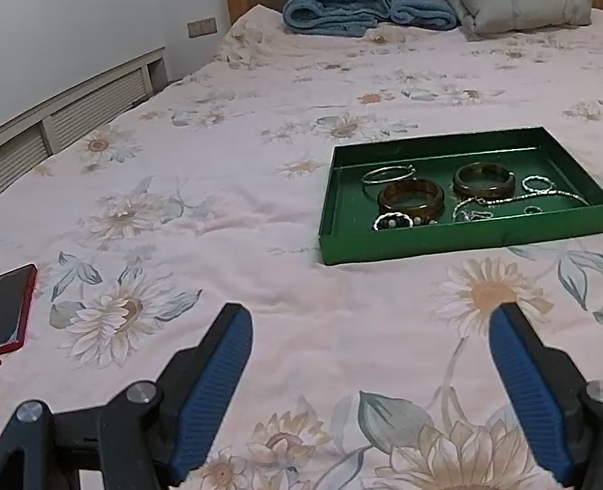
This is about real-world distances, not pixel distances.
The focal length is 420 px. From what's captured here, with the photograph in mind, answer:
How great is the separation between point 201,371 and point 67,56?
5.848ft

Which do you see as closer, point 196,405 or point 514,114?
point 196,405

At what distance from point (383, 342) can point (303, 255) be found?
146 mm

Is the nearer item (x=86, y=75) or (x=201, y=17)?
(x=86, y=75)

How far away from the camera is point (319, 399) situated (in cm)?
28.4

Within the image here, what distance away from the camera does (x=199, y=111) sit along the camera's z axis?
100.3 cm

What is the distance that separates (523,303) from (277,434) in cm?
21.6

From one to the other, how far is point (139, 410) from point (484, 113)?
28.86 inches

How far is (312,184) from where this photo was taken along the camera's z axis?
0.552m

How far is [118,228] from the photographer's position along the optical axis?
556 mm

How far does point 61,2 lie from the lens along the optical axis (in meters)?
1.283

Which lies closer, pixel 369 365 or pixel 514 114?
pixel 369 365

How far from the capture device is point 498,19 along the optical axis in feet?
3.833

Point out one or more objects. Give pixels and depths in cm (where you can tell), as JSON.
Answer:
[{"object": "bead bracelet", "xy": [395, 221]}, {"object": "red phone", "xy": [8, 307]}, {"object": "grey coat", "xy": [520, 0], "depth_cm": 113.4}, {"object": "thin silver bangle", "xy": [388, 173]}, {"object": "green tray", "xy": [449, 245], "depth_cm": 37.3}]

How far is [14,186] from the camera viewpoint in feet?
2.261

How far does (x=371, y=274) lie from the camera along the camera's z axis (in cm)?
37.9

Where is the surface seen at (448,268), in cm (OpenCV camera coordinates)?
(12.9, 2.2, 35.6)

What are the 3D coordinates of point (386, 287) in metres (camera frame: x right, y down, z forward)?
(0.073, 0.038, 0.362)
